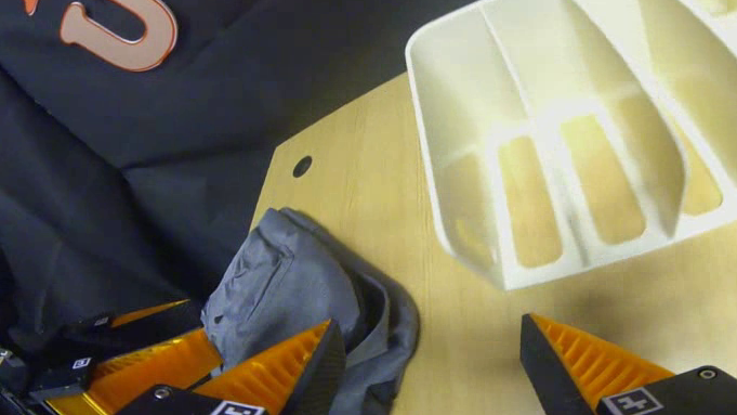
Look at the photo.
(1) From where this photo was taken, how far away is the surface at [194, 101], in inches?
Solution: 26
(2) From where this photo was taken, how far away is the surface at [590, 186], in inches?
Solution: 11
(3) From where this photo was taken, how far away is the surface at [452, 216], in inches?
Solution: 10
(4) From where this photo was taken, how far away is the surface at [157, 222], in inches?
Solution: 36
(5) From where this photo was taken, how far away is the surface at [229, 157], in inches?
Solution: 33
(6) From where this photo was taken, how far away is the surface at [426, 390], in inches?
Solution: 11
